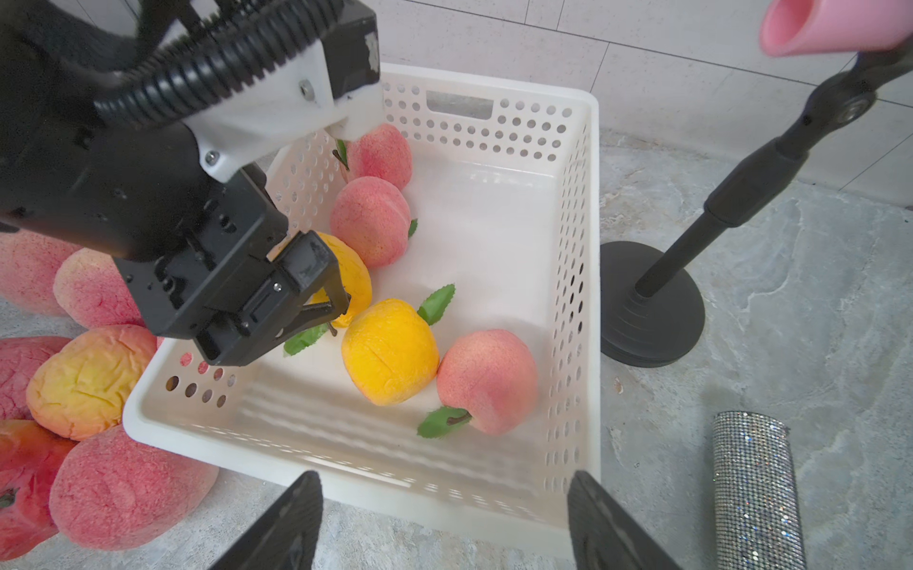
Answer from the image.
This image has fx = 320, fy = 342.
1. how far should the hand go to the side and up or down to be in front of the glittery silver cylinder at [753, 489]
Use cm. Round it.
Slide 19 centimeters to the right and 10 centimeters down.
2. if the hand moves 40 centimeters straight ahead, does it still fall short of the microphone stand at [652, 310]
(Y/N)
N
3. How far forward must the end effector still travel before its fingertips draw level with the glittery silver cylinder at [753, 489] (cm)? Round it.
7 centimeters.
4. Should you shift left or right to be lined up with the microphone stand at [652, 310]?
For the microphone stand at [652, 310], it's right.
